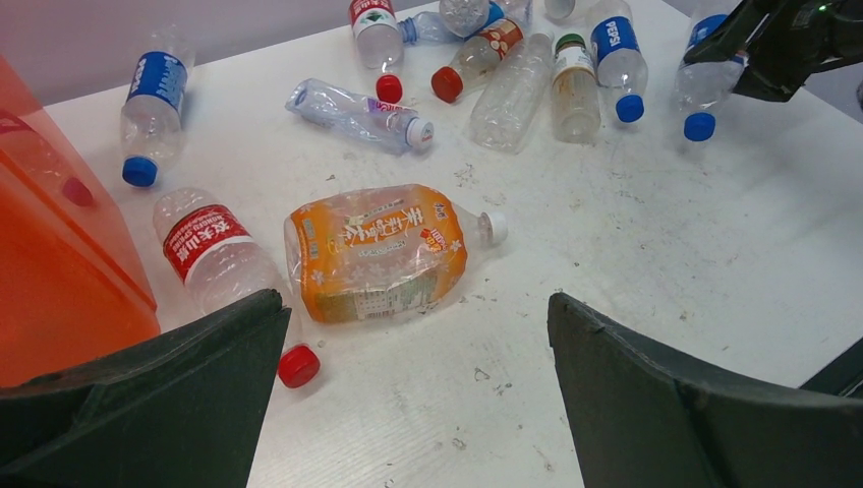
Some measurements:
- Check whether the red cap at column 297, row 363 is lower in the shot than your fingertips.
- yes
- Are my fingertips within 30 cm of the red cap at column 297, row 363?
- yes
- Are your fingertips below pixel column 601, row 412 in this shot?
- no
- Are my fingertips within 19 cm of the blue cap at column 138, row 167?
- no
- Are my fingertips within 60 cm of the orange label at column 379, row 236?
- yes
